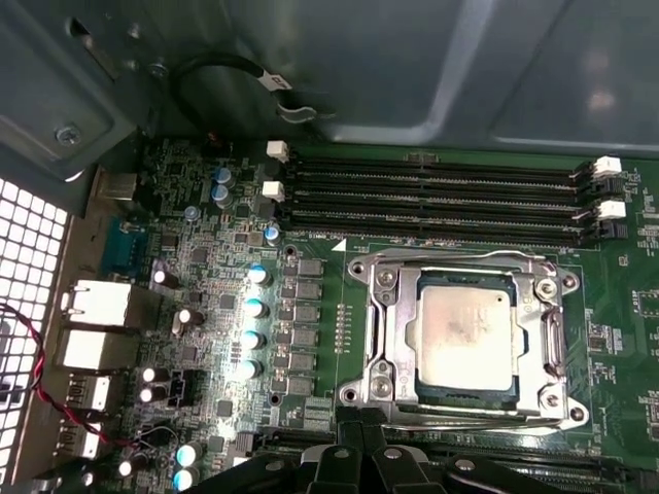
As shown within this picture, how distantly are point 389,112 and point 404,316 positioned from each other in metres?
0.09

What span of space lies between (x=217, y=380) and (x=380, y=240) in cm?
9.6

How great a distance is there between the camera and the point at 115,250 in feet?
0.61

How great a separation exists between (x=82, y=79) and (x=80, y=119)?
1.4 centimetres

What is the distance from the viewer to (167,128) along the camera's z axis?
0.657ft

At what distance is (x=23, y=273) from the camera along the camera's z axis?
140 millimetres

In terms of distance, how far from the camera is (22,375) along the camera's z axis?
0.14 m

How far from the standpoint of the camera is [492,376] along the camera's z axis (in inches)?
6.54

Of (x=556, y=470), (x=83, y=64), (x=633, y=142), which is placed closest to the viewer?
(x=83, y=64)

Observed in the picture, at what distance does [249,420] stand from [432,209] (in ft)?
0.41

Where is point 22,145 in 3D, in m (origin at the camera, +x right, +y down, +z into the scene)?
(-0.098, -0.034, 0.129)

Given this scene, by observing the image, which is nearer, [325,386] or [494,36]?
[494,36]

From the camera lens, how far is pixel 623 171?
7.61 inches

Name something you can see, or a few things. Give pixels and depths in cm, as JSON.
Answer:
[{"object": "cpu cover", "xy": [387, 329], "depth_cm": 17.5}]

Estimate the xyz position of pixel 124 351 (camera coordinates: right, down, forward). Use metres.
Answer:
(-0.087, 0.042, 0.171)

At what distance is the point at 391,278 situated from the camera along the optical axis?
0.18m

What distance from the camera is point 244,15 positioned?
0.14 meters

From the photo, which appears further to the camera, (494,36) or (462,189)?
(462,189)
